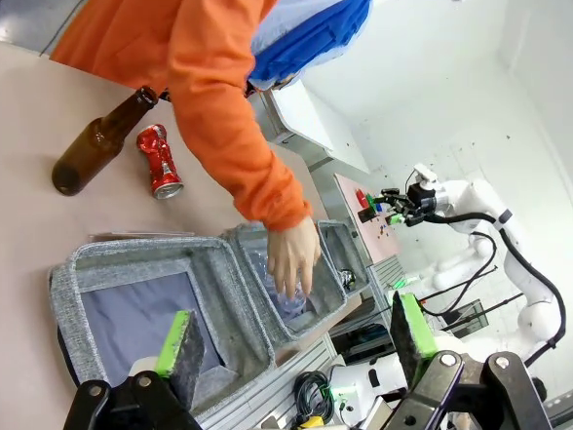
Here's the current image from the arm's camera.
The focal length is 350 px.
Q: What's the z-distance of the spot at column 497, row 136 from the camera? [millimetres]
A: The depth is 3162 millimetres.
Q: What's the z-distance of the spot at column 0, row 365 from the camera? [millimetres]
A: The depth is 248 millimetres.
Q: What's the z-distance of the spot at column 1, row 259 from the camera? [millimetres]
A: The depth is 297 millimetres.
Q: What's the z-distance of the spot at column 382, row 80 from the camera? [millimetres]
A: The depth is 3262 millimetres.
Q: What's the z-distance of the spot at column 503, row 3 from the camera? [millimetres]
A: The depth is 2429 millimetres.
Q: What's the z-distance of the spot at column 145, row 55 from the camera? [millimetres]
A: The depth is 573 millimetres.
